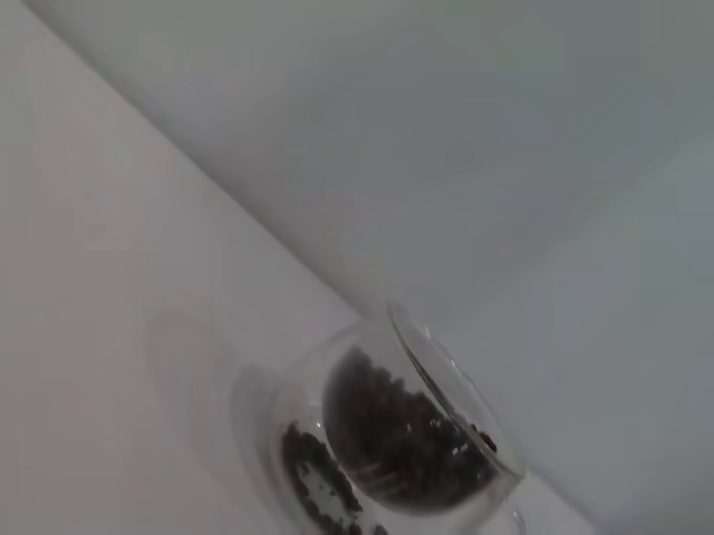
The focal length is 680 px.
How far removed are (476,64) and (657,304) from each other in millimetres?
290

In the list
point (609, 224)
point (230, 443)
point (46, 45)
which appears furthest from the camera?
point (609, 224)

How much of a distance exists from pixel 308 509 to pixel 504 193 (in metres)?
0.340

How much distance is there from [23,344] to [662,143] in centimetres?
48.1

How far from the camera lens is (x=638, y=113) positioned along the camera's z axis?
20.19 inches

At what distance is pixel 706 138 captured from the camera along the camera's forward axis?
53.3 cm

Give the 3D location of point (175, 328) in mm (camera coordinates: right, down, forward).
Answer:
(-75, 25, 294)

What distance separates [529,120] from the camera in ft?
1.655

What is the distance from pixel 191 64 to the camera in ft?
1.428

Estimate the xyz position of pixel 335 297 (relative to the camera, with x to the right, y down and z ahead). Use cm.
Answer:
(-1.2, 2.2, 55.9)

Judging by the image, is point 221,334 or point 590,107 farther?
point 590,107

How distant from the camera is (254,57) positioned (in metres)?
0.436

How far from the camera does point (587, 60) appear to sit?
0.485 meters

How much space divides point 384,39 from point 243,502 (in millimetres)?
312

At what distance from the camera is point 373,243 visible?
0.542 meters

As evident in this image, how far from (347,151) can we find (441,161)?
0.240 feet

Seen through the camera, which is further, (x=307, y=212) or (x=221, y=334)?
(x=307, y=212)

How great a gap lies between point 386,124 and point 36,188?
268 millimetres

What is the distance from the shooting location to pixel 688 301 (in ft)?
2.001

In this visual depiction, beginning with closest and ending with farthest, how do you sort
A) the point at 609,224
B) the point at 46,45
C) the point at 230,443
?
the point at 230,443, the point at 46,45, the point at 609,224

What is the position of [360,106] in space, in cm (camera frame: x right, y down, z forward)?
(0.8, -11.4, 47.4)

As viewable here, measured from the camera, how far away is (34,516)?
6.71 inches
